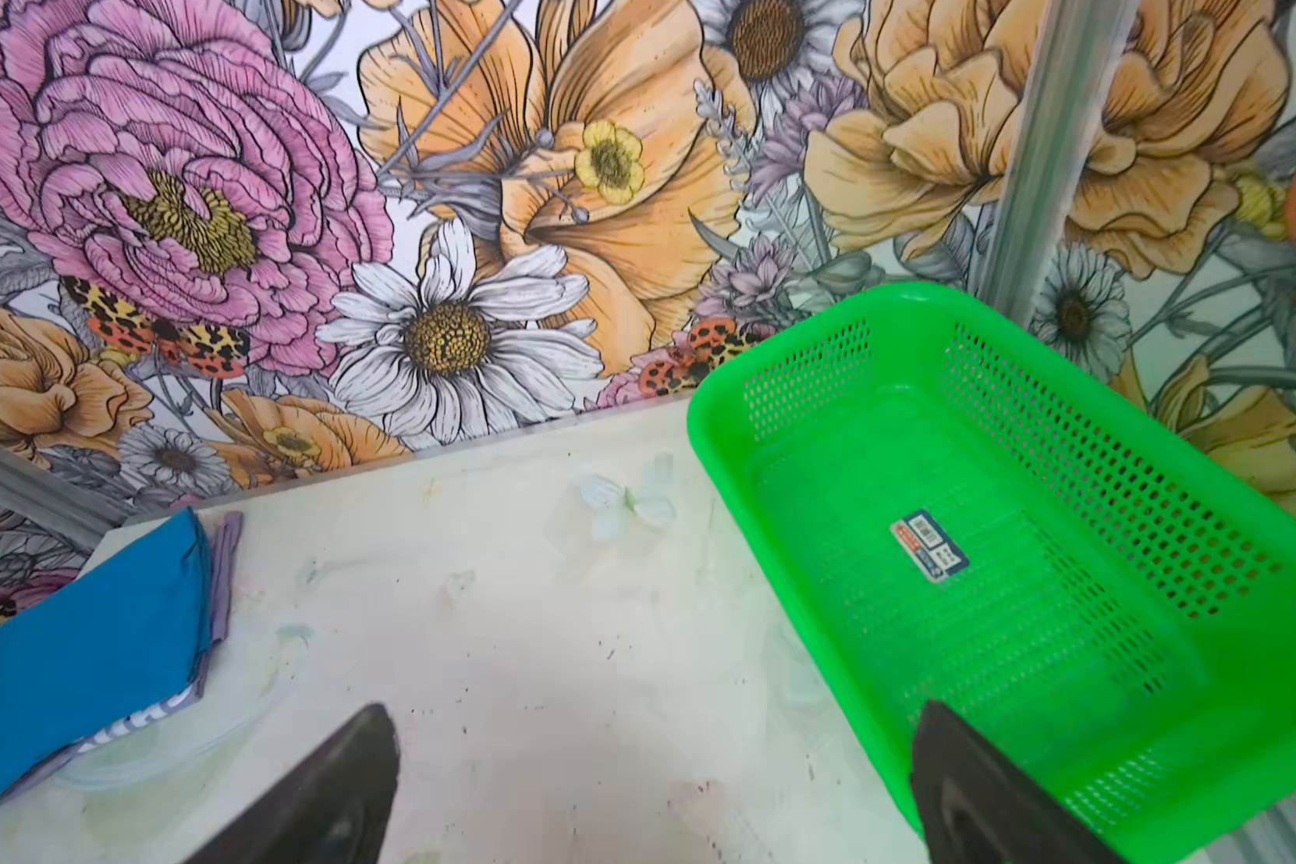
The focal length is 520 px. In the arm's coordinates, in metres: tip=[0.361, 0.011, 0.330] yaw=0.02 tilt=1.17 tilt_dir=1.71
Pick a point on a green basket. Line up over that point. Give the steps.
Green basket: at (1092, 439)
Spot straight below the gripper: (779, 840)
Offset right in the picture ≈ 0.254 m
Offset up in the picture ≈ 0.204 m
Picture right, in the arm's axes = (cos(yaw), sin(yaw)) = (cos(0.02), sin(0.02)) = (1.000, 0.020)
Picture up, in the arm's axes = (-sin(yaw), cos(yaw)) = (-0.020, 1.000)
Move = offset right × picture right + offset up × picture up = 0.254 × (1.000, 0.020) + 0.204 × (-0.020, 1.000) = (0.250, 0.209) m
Goal = tip + move = (0.361, 0.011) + (0.250, 0.209) = (0.611, 0.220) m
Distance to move = √(0.250² + 0.209²) = 0.326 m
Lined up before moving (within 0.02 m)? 0.326 ≥ 0.02, so no
